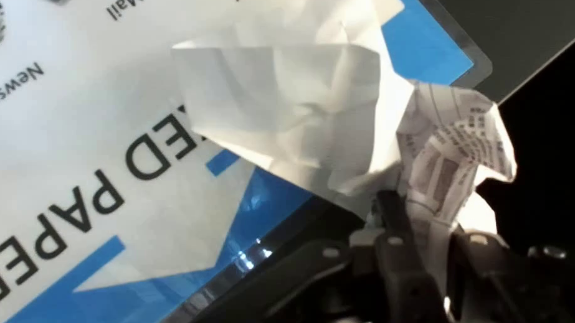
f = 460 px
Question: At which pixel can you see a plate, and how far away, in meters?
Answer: I can't answer that: there isn't a plate in the photo.

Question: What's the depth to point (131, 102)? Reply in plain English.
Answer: Looks like 0.200 metres.

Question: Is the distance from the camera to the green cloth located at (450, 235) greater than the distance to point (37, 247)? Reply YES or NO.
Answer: I can't see the green cloth here.

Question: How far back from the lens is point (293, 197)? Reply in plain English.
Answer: Somewhere near 0.193 metres.

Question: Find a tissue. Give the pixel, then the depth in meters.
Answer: (313, 106), 0.155 metres

